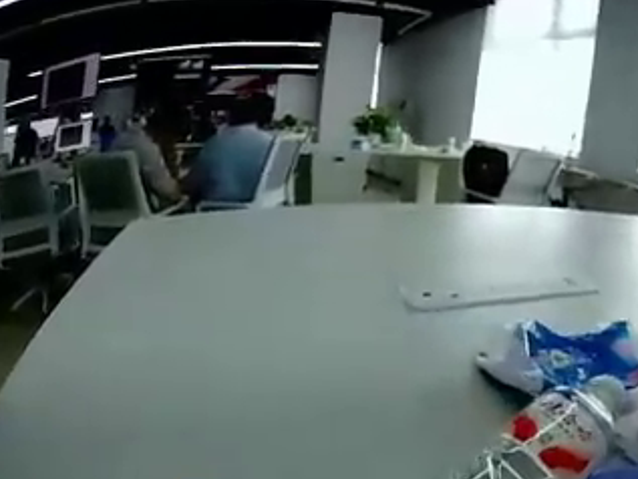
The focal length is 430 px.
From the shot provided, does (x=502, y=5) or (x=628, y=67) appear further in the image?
(x=502, y=5)

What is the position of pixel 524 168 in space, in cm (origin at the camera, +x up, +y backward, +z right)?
(46.8, -233.9, 120.2)

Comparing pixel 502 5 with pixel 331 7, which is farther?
pixel 331 7

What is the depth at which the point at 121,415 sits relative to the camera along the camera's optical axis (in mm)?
285

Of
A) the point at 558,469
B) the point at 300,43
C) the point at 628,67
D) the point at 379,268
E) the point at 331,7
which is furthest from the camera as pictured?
the point at 300,43

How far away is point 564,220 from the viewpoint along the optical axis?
0.963 metres

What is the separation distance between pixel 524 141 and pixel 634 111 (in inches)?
53.97

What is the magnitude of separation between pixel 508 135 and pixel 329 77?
2.645m

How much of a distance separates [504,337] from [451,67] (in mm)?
5257

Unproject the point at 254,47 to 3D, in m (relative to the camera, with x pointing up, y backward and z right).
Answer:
(2.885, -5.975, -1.141)

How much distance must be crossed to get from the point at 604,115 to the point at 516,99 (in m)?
1.234

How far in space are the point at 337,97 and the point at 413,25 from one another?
1713 millimetres

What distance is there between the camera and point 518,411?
0.268 meters

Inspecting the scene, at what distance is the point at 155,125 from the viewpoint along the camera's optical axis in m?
2.078

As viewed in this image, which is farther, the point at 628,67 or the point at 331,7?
the point at 331,7

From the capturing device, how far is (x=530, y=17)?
136.20 inches

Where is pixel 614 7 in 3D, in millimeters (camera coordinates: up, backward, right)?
(1966, -2372, 2039)

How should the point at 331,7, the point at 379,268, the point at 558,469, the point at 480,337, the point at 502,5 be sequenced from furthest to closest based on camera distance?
the point at 331,7, the point at 502,5, the point at 379,268, the point at 480,337, the point at 558,469

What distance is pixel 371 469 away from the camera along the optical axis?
0.228 m

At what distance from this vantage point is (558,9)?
3.072m

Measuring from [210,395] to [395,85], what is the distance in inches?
269.42

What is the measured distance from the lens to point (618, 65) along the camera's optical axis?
2.419 m

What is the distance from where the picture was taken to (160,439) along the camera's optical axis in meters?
0.259
